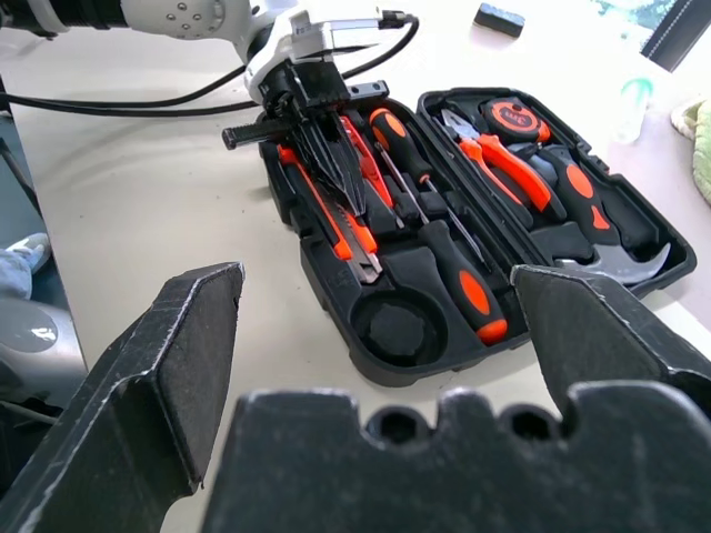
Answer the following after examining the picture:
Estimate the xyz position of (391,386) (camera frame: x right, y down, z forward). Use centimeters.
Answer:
(2.4, 6.9, 24.9)

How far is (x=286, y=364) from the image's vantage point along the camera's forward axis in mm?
251

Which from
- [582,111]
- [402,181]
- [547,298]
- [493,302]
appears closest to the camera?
[547,298]

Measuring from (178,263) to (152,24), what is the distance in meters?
0.166

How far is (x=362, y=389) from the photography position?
0.248 metres

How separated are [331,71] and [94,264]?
20.1 centimetres

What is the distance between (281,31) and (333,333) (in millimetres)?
192

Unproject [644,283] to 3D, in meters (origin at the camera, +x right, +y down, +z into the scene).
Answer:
(0.210, 0.014, 0.308)

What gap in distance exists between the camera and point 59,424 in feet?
0.182

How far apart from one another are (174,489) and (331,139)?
0.286m

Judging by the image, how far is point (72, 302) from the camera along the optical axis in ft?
0.829

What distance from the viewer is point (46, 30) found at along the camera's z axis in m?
0.300

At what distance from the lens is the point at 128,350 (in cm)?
6.2

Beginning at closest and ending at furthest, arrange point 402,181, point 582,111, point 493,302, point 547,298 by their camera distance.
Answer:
point 547,298 → point 493,302 → point 402,181 → point 582,111

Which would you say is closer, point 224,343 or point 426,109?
point 224,343

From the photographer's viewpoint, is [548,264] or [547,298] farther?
[548,264]

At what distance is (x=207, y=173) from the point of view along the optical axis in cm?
33.5

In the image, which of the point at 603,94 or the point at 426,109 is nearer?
the point at 426,109

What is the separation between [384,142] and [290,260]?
0.460 ft

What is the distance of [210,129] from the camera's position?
0.366 meters

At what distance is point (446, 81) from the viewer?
471mm

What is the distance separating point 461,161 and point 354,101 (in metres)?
0.099

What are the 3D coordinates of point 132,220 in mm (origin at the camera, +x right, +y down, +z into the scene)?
(-146, -30, 296)
